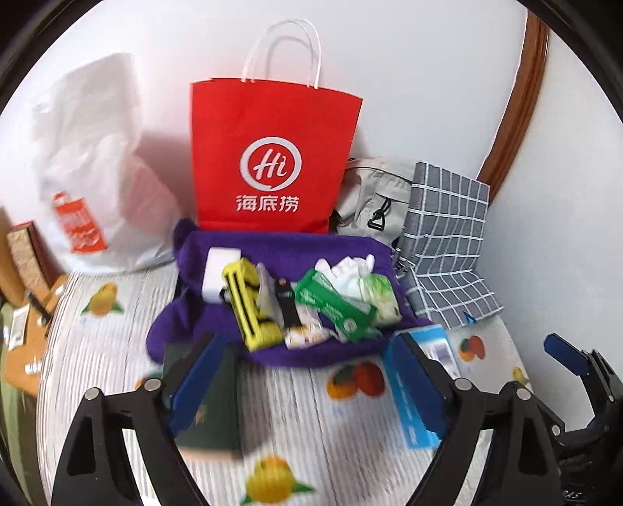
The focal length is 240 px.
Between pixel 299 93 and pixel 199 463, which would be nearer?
pixel 199 463

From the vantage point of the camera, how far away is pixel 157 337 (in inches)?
9.05

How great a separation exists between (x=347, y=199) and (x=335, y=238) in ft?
0.252

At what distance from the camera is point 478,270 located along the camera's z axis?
1.996ft

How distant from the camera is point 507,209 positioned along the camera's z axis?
0.485m

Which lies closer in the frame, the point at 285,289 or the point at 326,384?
the point at 326,384

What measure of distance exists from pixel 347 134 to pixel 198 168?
8.47 inches

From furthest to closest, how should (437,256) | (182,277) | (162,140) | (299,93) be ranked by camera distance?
(437,256) > (162,140) > (182,277) > (299,93)

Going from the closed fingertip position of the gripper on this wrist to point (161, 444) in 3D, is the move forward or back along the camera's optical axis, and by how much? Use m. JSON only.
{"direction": "back", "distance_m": 0.088}

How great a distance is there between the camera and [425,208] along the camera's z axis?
1.144 ft

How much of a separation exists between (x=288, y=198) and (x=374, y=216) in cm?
16.4

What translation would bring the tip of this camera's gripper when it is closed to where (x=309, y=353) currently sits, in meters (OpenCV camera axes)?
(0.002, 0.061, 0.136)

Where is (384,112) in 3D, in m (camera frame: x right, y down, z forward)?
(0.153, -0.314, 0.383)

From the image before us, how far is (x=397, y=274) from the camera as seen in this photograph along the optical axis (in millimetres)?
419

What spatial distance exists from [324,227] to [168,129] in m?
0.342

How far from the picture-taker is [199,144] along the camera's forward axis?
262 mm

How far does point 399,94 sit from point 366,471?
0.615 m

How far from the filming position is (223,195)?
329 mm

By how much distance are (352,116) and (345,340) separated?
303mm

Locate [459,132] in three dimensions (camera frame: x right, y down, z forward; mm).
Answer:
(372, -339, 427)

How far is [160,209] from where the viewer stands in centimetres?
29.4

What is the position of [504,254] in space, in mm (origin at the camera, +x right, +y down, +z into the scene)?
(561, -45, 512)

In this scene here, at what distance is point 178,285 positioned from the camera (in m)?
0.290

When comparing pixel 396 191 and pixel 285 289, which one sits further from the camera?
pixel 396 191

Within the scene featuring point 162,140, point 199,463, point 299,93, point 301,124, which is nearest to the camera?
point 199,463

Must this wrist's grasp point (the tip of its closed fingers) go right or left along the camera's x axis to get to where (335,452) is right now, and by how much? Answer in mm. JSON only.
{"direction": "right", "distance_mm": 33}

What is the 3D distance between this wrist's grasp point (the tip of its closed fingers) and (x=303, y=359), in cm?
15.7
